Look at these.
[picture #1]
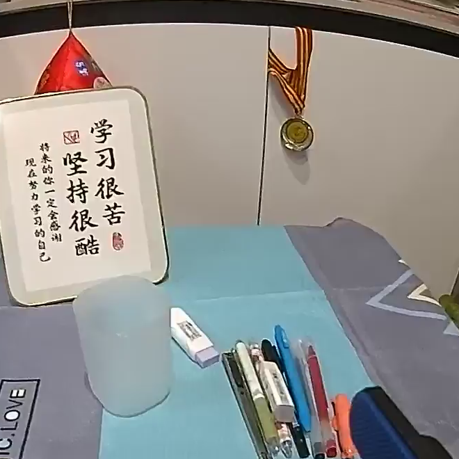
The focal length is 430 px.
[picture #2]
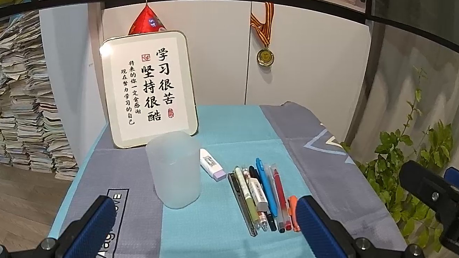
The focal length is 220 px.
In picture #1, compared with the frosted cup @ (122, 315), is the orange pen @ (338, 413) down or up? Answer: down
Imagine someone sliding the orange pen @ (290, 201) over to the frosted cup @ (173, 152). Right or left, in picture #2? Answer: left
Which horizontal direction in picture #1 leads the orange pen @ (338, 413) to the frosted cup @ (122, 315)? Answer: left
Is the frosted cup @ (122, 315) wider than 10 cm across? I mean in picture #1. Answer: No
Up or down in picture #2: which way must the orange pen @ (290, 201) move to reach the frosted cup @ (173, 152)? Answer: up
